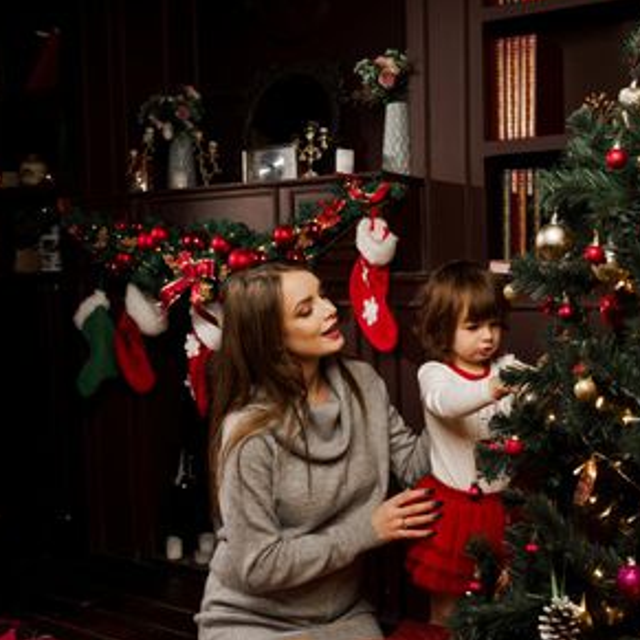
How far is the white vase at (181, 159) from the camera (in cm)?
316.4
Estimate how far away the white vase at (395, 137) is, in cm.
271.9
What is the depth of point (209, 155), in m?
3.242
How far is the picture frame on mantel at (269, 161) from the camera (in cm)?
300.6
